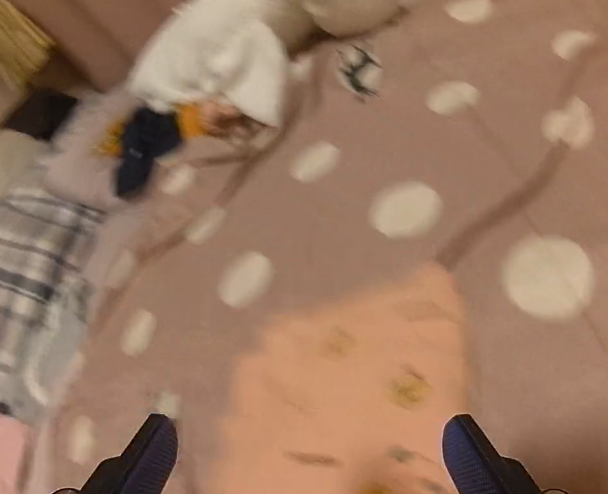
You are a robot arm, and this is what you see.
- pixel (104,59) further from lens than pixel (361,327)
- yes
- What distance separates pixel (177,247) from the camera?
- 23.0in
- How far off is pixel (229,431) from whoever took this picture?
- 11.5in
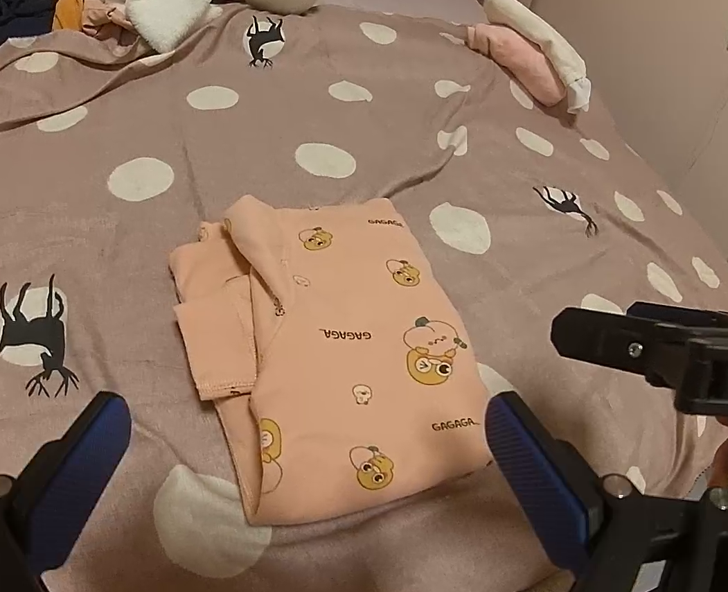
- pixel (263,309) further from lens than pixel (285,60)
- no
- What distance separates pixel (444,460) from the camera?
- 8.7in
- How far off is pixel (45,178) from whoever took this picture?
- 12.1in
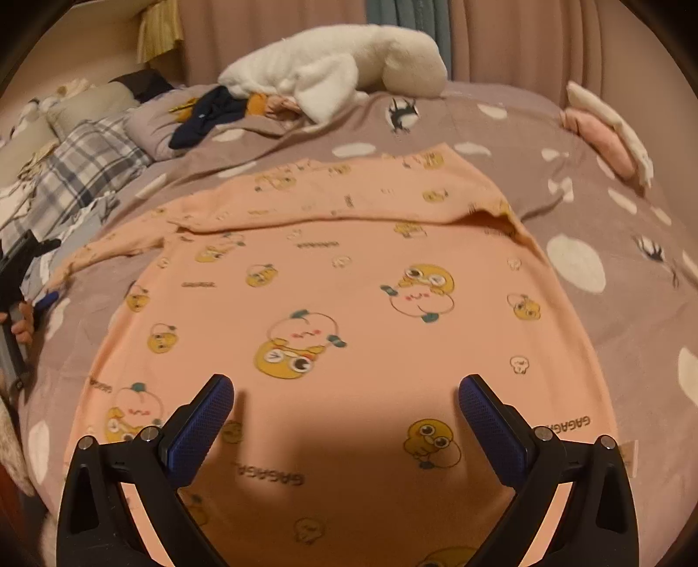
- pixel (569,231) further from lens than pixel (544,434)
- yes
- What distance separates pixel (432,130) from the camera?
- 16.1in
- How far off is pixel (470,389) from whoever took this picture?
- 3.8in
